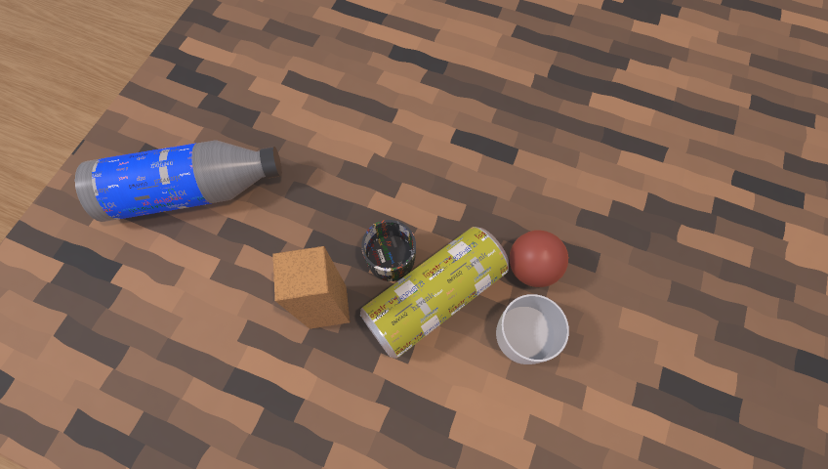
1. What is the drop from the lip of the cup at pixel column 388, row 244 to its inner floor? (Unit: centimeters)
About 3.2cm
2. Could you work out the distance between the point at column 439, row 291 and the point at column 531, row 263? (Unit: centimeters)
About 8.5cm
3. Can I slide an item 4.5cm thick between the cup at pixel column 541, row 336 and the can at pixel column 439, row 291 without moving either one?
No
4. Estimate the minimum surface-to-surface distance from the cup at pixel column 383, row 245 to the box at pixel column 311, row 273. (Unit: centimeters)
About 2.6cm
